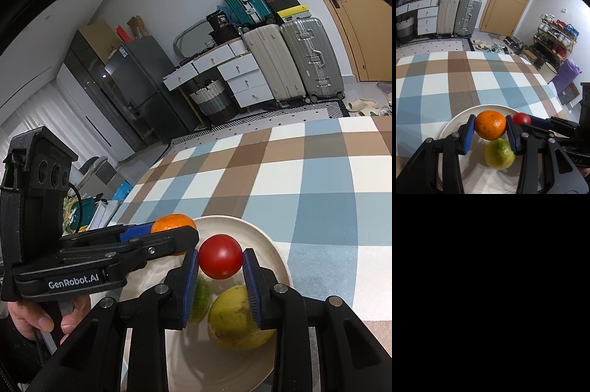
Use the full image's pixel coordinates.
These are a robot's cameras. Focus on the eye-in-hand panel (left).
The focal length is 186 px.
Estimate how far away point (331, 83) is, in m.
1.012
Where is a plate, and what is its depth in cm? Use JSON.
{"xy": [274, 247], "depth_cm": 14.2}
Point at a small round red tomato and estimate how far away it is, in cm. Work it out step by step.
Position in the image: (220, 261)
Edges: (220, 233), (220, 279)
Size in the image = 279 - 233 = 46 px
Real size ≈ 3.1 cm
Distance from the camera = focal length * real size / size in the image = 186 * 3.1 / 46 = 12.5 cm
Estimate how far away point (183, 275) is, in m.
0.092
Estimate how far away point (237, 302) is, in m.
0.106
